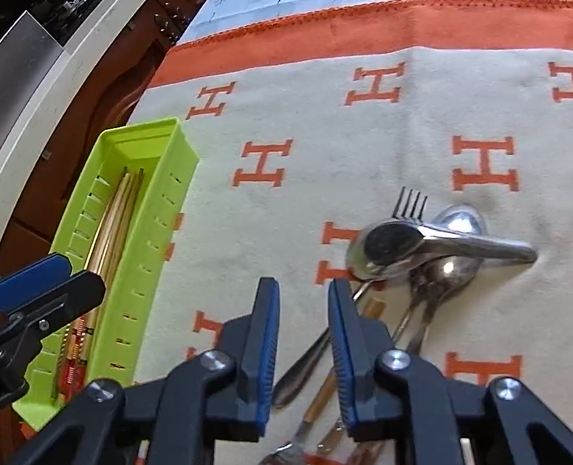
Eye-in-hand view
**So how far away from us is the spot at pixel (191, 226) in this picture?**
~30.5 cm

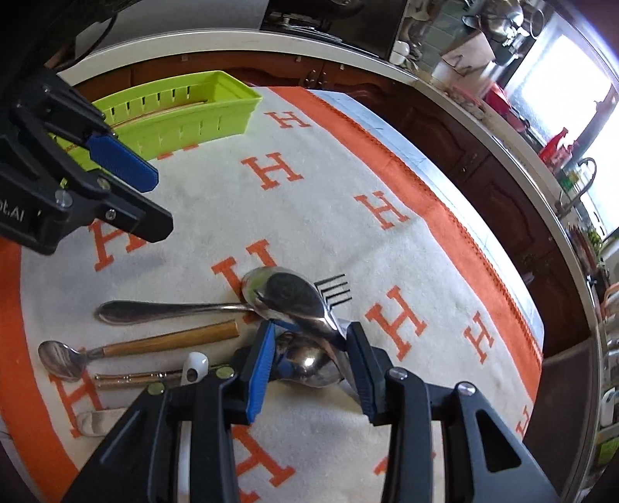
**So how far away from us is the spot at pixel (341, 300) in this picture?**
~16.1 cm

